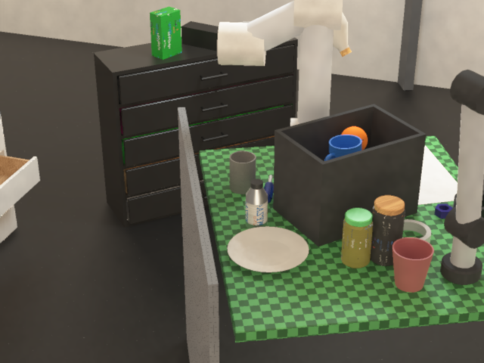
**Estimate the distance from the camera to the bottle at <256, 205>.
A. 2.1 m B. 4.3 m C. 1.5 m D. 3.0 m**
A

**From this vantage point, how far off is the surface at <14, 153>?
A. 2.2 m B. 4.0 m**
B

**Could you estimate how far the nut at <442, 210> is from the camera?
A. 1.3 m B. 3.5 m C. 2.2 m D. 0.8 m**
C

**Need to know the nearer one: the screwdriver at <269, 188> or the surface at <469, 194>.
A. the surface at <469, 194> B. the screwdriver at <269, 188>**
A

